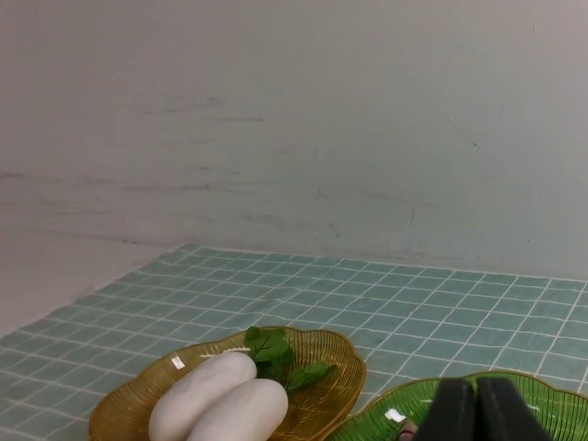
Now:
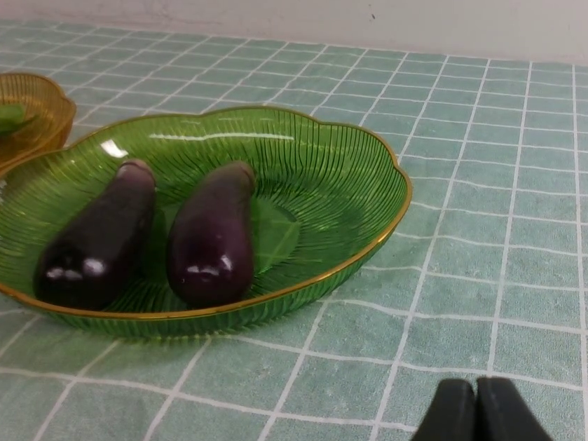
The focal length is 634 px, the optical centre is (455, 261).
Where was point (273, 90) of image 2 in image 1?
[508, 333]
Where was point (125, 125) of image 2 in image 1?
[402, 389]
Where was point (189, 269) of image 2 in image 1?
out of view
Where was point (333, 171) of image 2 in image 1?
[565, 439]
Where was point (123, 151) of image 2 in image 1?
[402, 416]
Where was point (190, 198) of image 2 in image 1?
out of view
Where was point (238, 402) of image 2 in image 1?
out of view
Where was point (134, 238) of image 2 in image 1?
out of view
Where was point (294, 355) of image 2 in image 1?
out of view
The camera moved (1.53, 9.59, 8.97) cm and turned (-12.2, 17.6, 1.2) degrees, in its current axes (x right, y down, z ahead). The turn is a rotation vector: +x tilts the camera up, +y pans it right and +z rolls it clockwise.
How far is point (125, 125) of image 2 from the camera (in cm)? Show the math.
In image 1: (402, 389)
Lens distortion: small
Corrected for the turn = (402, 389) rotated by (12.2, -17.6, -1.2) degrees = (198, 259)
Disparity in y = 259 - 125 = 134 px
Pixels from centre = 259 - 261 = -2 px
Depth = (focal length * move down - pixels from centre * move ahead) / disparity = (634 * 9.59 - (-2) * 8.97) / 134 = (6080.06 - (-17.94)) / 134 = 6098 / 134 = 45.5 cm
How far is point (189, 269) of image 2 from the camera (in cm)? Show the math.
In image 1: out of view, so can't triangulate
Depth: about 32.8 cm
